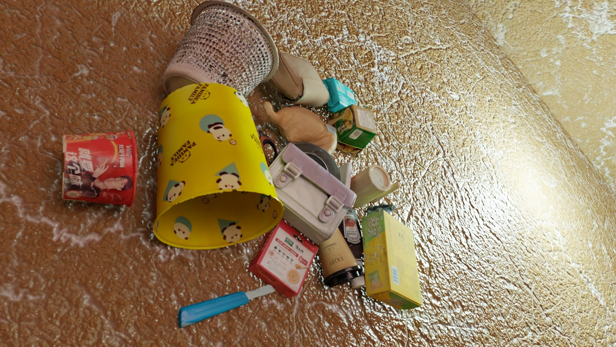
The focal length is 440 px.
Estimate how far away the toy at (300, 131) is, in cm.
113.8
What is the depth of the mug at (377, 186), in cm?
118.5
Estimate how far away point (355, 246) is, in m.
1.062
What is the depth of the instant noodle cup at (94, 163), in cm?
75.2
